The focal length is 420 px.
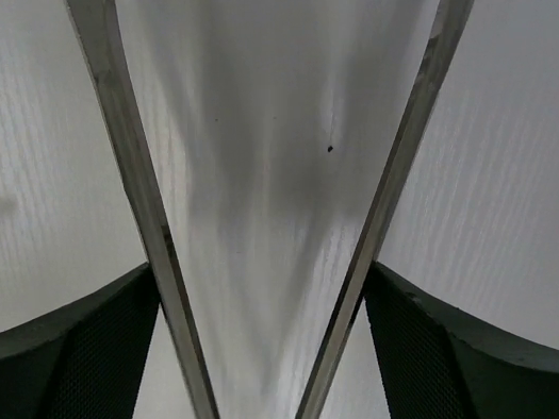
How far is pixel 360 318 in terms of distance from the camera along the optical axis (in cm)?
19.0

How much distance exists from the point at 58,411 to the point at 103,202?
104 mm

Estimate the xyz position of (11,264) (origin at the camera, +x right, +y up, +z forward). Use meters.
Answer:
(-0.118, -0.024, 0.180)

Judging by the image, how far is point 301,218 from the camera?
0.557ft

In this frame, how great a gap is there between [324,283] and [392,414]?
70 mm

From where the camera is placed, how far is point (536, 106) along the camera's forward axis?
0.151 metres

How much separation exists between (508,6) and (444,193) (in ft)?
0.220

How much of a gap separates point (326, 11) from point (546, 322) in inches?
6.53

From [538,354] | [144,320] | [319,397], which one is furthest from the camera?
[319,397]

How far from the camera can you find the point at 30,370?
6.7 cm

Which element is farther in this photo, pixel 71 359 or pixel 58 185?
pixel 58 185

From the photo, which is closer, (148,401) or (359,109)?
(359,109)

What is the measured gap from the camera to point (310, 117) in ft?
0.503

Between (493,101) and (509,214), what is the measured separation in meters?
0.047

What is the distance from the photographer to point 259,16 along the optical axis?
14.0 cm

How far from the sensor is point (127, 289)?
4.46 inches

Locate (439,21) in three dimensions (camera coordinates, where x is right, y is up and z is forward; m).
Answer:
(0.053, 0.063, 0.140)

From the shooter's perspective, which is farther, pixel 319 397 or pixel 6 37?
pixel 319 397

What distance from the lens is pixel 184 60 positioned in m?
0.146

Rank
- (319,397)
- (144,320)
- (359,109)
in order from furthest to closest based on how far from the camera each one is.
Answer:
(319,397) → (359,109) → (144,320)

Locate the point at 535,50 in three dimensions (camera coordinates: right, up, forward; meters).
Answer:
(0.087, 0.054, 0.144)

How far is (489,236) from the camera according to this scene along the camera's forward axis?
0.566ft

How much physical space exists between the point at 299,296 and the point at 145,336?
7.5 centimetres
